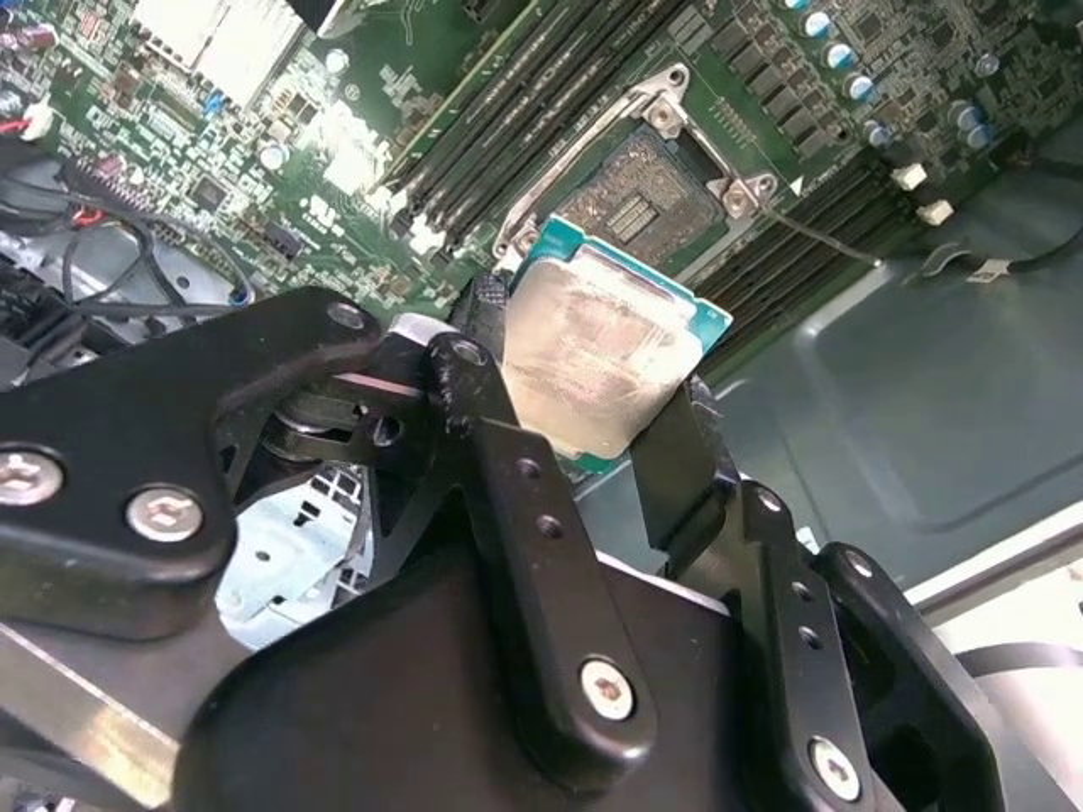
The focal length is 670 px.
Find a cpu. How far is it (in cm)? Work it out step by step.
Position in the image: (593, 359)
Edge pixels: (508, 303), (670, 398)
Apparent size = sqrt((670 - 508)^2 + (398 - 303)^2) = 188 px
Actual size ≈ 4.1 cm
Distance = focal length * actual size / apparent size = 670 * 4.1 / 188 = 14.6 cm
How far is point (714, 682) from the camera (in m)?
0.079
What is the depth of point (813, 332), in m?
0.298
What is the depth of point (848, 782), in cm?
6.6
